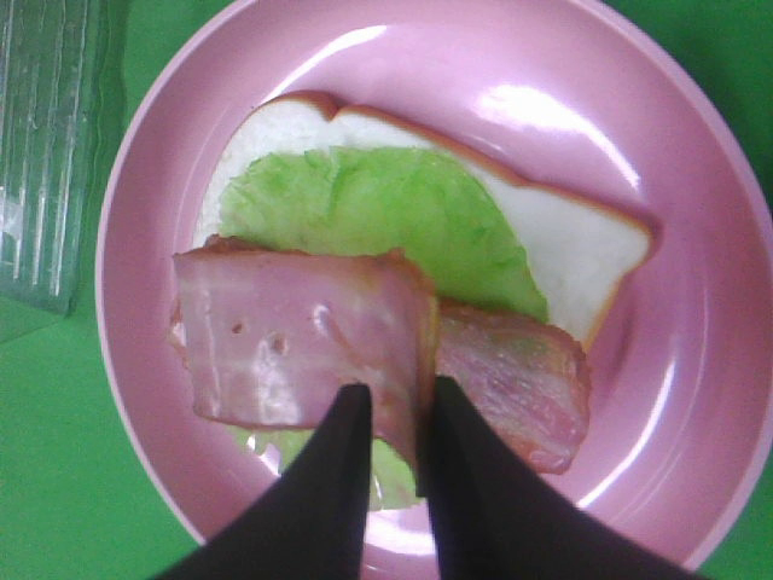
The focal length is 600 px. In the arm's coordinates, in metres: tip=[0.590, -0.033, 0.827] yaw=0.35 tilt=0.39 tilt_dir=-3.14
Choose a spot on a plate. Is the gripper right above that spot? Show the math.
Plate: pixel (553, 87)
Spot straight below the gripper: (388, 424)
Gap right in the image ≈ 0.020 m
Gap up in the image ≈ 0.069 m
Image right, in the arm's axes = (cos(yaw), sin(yaw)) = (cos(0.35), sin(0.35)) = (0.939, 0.343)
Image up, in the arm's axes = (-sin(yaw), cos(yaw)) = (-0.343, 0.939)
Move = gap right × image right + gap up × image up = 0.020 × (0.939, 0.343) + 0.069 × (-0.343, 0.939) = (-0.005, 0.072) m
Goal = tip + move = (0.590, -0.033) + (-0.005, 0.072) = (0.585, 0.039) m
Distance to move = √((-0.005)² + 0.072²) = 0.072 m
Lined up (within 0.02 m)? 0.072 ≥ 0.02, so no
